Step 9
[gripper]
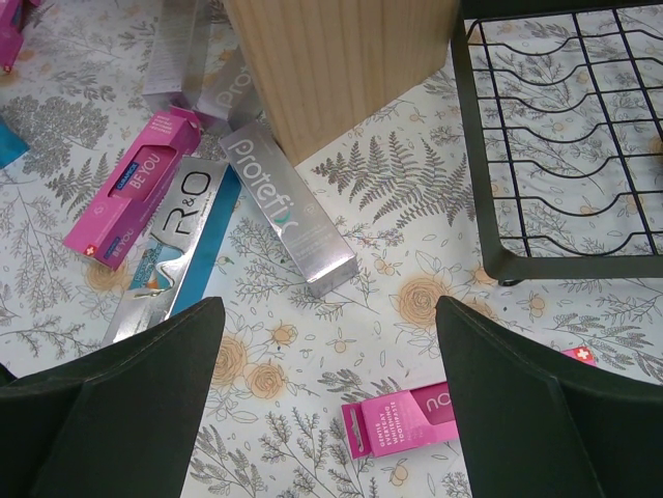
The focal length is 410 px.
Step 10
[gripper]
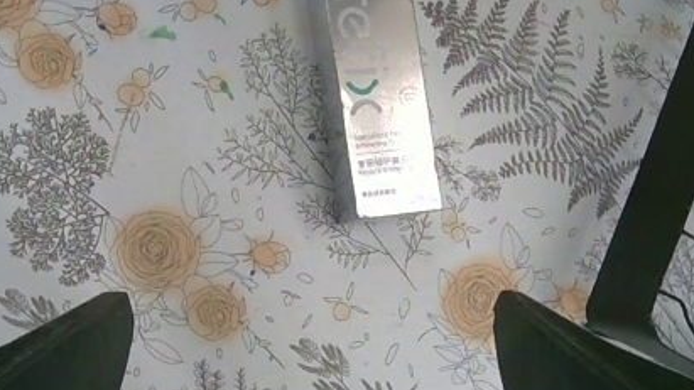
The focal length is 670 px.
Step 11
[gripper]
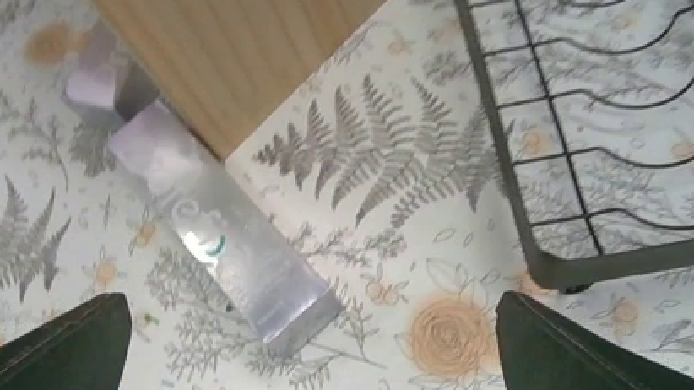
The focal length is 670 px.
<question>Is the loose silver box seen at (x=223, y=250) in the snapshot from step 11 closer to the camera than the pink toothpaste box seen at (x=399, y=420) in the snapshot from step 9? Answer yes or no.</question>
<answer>no</answer>
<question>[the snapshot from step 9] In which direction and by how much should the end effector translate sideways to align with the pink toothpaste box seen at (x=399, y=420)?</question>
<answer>4.6 cm to the right</answer>
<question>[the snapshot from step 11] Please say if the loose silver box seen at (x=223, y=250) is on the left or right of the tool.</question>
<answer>left</answer>
